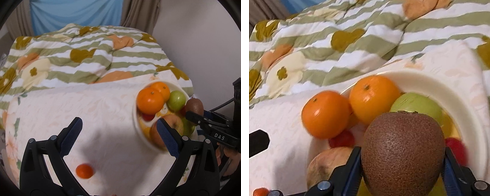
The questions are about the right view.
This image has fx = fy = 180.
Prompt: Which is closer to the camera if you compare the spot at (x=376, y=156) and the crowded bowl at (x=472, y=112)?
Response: the spot at (x=376, y=156)

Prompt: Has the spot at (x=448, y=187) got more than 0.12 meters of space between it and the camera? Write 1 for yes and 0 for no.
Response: 0

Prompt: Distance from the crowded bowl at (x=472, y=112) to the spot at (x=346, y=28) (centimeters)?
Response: 76.2 centimeters

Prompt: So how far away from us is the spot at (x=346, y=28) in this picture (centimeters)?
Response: 79.2 centimeters

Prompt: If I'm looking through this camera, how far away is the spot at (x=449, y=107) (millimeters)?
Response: 174 millimeters

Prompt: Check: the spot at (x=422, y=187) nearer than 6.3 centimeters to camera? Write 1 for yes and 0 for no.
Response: 0

